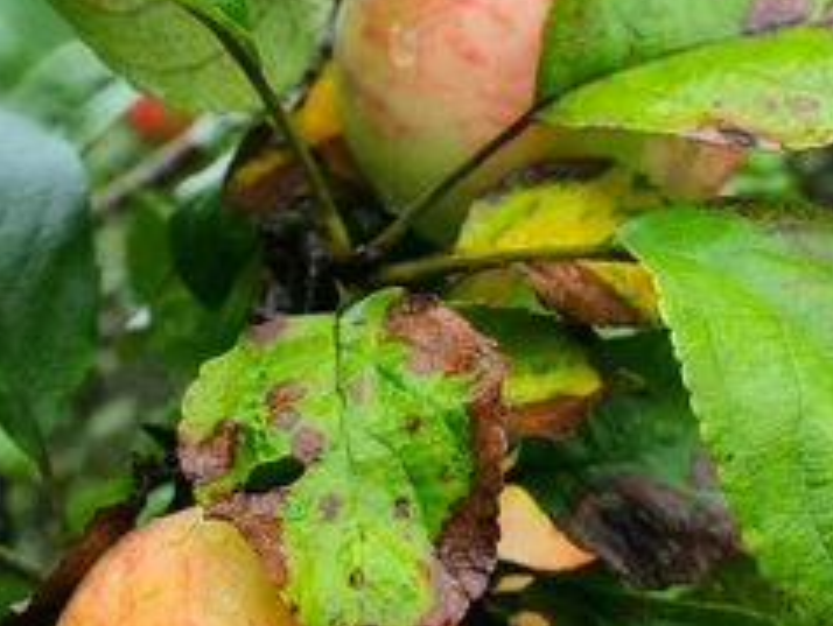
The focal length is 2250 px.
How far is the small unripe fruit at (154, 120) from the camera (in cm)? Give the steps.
Edge pixels: (127, 106), (182, 134)
Physical size ≈ 1.8 cm
Apparent size = √((182 − 127)² + (134 − 106)²) = 62 px
Depth = focal length × physical size ÷ apparent size = 2250 × 1.8 ÷ 62 = 65.3 cm
